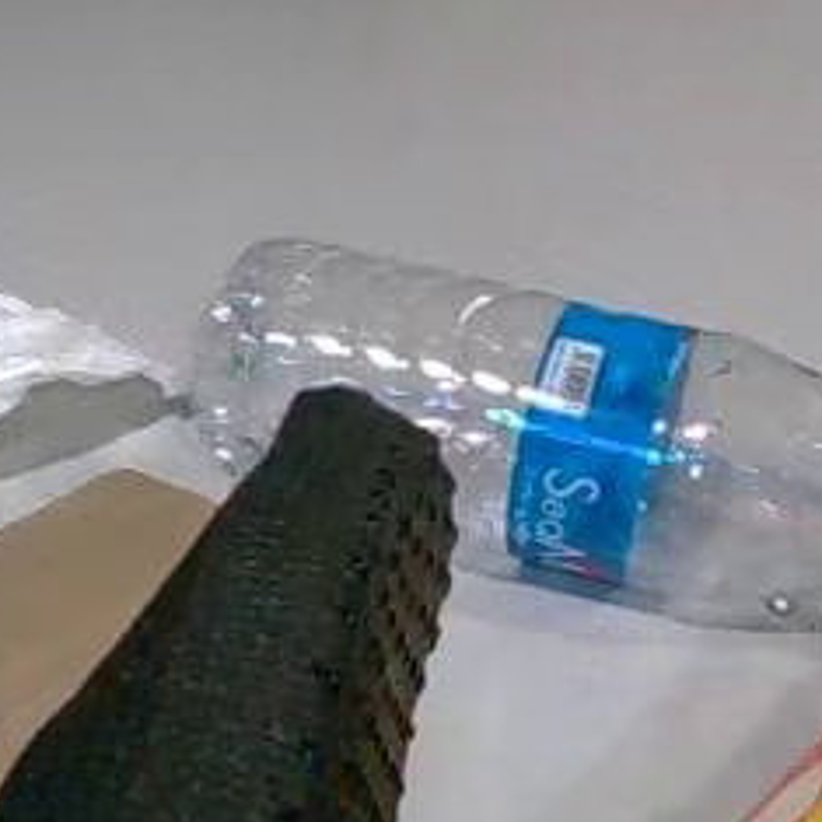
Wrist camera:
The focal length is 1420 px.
Question: Planning a pinch grasp on the blue label at (599, 414): how wide is it?
A: 1.0 inches B: 1.4 inches C: 2.0 inches D: 2.8 inches
Answer: A

Question: Tell me how long the blue label at (599, 414) is, end to end.
A: 1.1 inches B: 0.7 inches C: 1.9 inches
Answer: C

